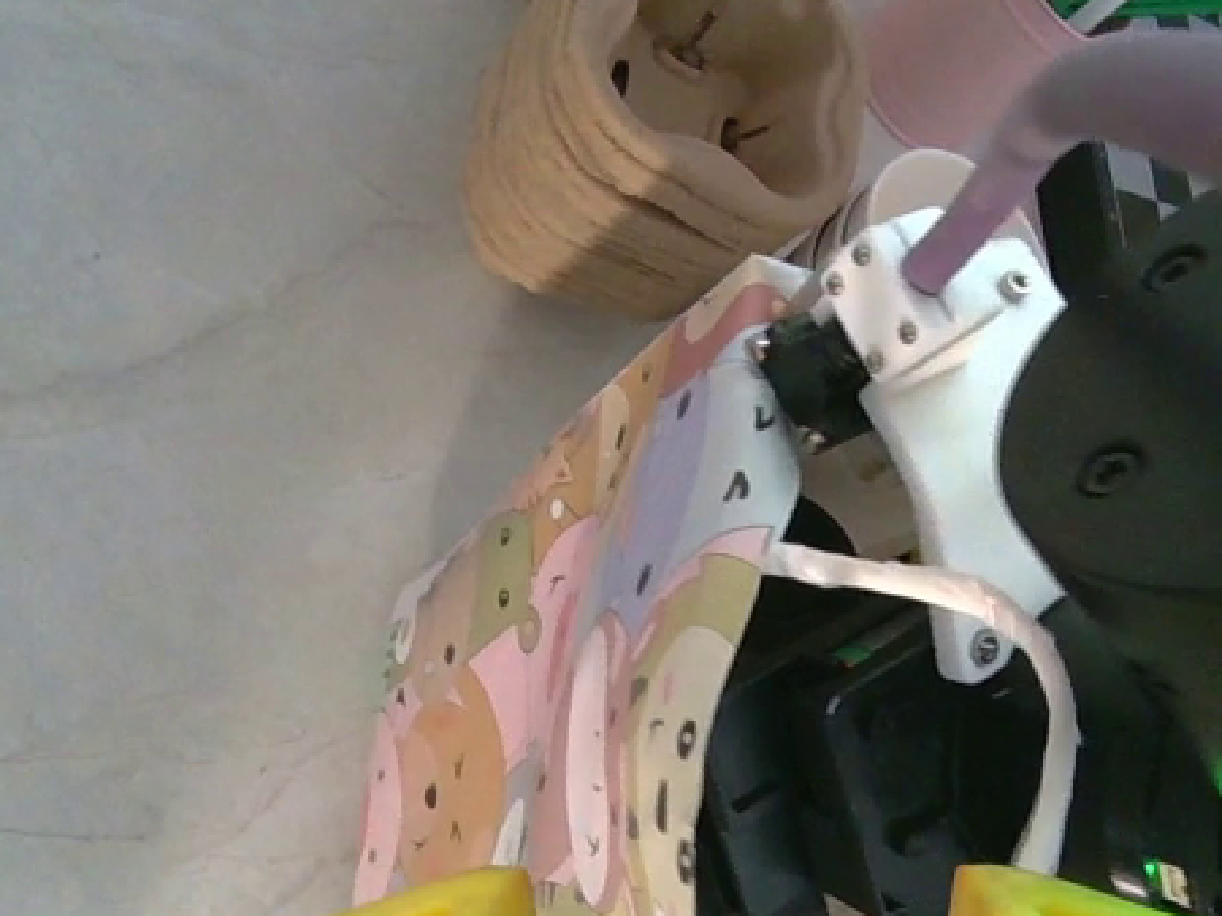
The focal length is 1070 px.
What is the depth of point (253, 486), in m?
0.364
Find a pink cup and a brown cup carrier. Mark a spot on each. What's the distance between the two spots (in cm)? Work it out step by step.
Pink cup: at (963, 31), depth ≈ 52.7 cm
Brown cup carrier: at (670, 109), depth ≈ 37.3 cm
Gap in the image plane ≈ 16.8 cm
Depth gap = 52.7 − 37.3 = 15.4 cm
Distance = √(gap in the image plane² + depth gap²) = √(16.8² + 15.4²) = 22.8 cm
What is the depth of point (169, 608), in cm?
34.1
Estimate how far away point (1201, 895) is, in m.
0.149
